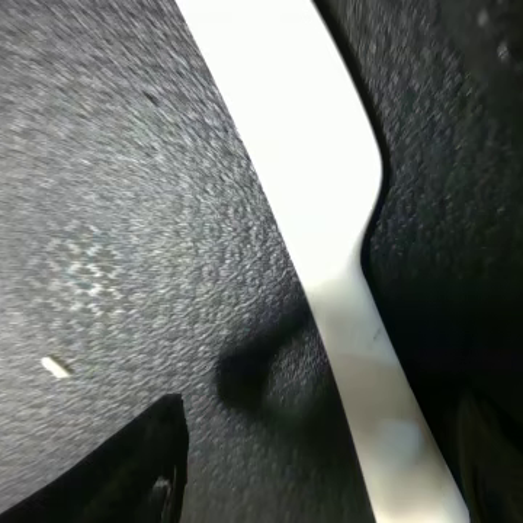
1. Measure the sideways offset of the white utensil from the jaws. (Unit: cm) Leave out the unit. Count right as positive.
-1.0
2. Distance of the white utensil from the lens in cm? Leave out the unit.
8.2
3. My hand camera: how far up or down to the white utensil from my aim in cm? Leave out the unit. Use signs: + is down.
-7.1
